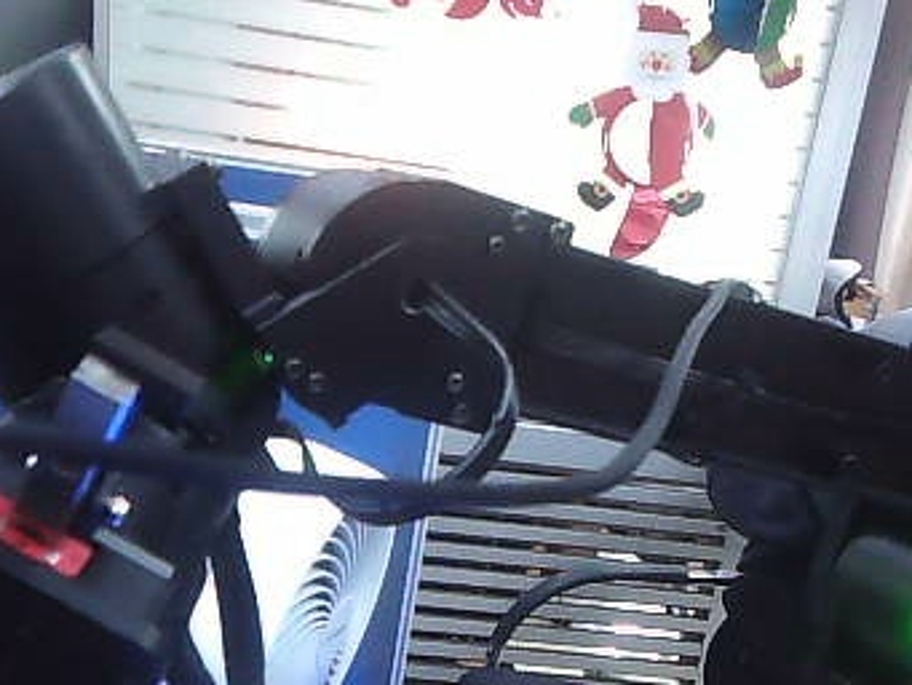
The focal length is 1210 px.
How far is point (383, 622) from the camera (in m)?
0.86
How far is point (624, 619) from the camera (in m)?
2.13
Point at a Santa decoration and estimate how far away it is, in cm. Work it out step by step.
Pixel: (645, 113)
Edge pixels: (632, 43), (653, 242)
Size in pixels = √((653 − 632)² + (242 − 43)²) = 200 px
Real size ≈ 32.1 cm
Depth = focal length × real size / size in pixels = 1210 × 32.1 / 200 = 194.2 cm
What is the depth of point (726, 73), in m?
1.97
